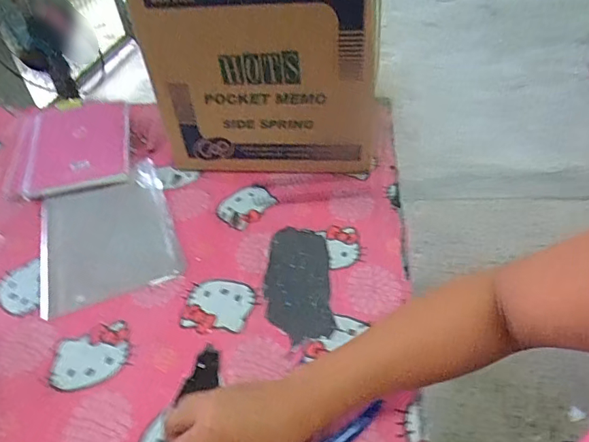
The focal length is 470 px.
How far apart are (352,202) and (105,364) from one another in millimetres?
359

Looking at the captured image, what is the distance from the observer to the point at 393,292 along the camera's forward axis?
515 millimetres

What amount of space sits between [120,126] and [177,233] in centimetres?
27.5

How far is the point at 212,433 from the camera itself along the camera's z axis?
352 millimetres

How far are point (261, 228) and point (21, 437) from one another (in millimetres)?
338

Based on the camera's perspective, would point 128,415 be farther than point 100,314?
No

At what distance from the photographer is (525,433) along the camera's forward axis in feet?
4.04

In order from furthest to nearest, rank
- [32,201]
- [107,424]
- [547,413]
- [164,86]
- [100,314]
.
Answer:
[547,413] > [32,201] > [164,86] > [100,314] > [107,424]

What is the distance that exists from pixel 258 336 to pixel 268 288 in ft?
0.21

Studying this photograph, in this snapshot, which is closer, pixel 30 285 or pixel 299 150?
pixel 30 285

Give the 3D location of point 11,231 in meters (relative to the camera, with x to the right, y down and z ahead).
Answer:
(-0.403, 0.015, 0.661)

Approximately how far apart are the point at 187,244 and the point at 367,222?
23.5 cm

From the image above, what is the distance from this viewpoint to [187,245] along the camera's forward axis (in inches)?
23.68

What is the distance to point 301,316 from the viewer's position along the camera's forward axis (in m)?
0.51

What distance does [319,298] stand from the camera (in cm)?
52.2

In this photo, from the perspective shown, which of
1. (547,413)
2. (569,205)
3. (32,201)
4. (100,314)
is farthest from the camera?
(569,205)

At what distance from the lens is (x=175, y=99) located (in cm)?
64.4

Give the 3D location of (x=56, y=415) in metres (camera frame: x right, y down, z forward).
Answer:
(-0.229, 0.187, 0.449)

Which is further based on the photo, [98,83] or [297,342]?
[98,83]

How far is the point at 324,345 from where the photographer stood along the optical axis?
1.580 feet

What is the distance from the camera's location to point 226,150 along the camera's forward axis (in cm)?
68.5

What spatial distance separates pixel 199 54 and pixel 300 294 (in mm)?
324

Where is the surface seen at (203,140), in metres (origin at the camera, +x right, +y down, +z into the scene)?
(-0.134, -0.118, 0.680)
